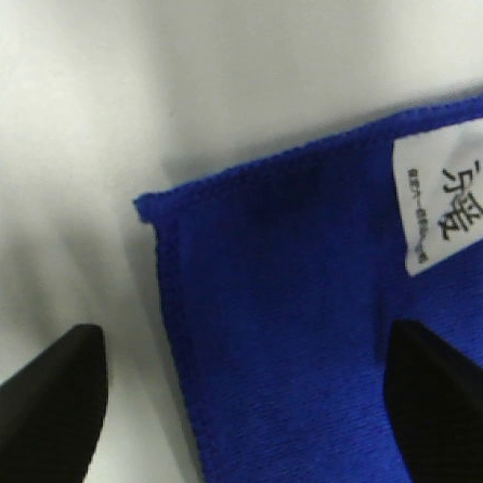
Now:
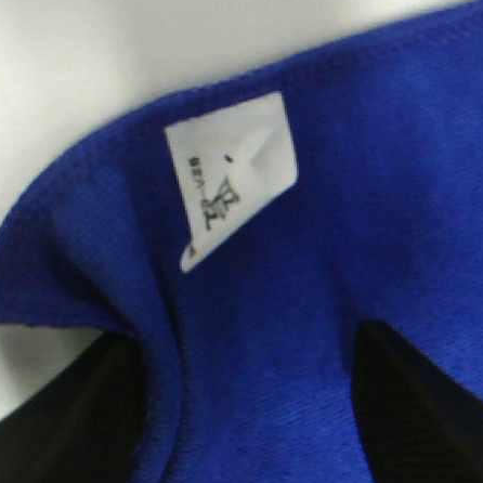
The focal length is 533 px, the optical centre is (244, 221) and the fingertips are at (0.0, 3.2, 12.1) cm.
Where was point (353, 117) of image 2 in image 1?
out of view
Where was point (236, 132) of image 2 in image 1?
[457, 148]
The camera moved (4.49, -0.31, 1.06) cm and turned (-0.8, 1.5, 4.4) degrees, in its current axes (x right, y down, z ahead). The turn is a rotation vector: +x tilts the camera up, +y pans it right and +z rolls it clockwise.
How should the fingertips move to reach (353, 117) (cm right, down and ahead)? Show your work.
Match in image 1: out of view, so can't triangulate
Estimated depth ≈ 11.6 cm
Right of the camera = (x - centre x) * depth / focal length = (353 - 244) * 11.6 / 533 = 2.4 cm
Down from the camera = (y - centre y) * depth / focal length = (117 - 221) * 11.6 / 533 = -2.3 cm
From the fingertips = (right, down, depth) - fingertips = (2.4, -2.3, 11.6) - (0.0, 3.2, 12.1) = (2.4, -5.5, -0.5) cm
Between the fingers? no
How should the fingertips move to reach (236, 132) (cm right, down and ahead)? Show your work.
Match in image 1: (457, 148)
Lens distortion: small
Without the rotation = (457, 148) rotated by (0.8, -1.5, -4.4) degrees = (435, 126)
Disparity in x = 435 - 236 = 199 px
Pixels from centre = 435 - 244 = 191 px
Depth = (focal length * move right - pixels from centre * move ahead) / disparity = (533 * 4.49 - 191 * 1.06) / 199 = (2393.17 - 202.46) / 199 = 2190.71 / 199 = 11.0 cm
Right of the camera = (x - centre x) * depth / focal length = (236 - 244) * 11.0 / 533 = -0.2 cm
Down from the camera = (y - centre y) * depth / focal length = (132 - 221) * 11.0 / 533 = -1.8 cm
From the fingertips = (right, down, depth) - fingertips = (-0.2, -1.8, 11.0) - (0.0, 3.2, 12.1) = (-0.2, -5.0, -1.1) cm
Between the fingers? no
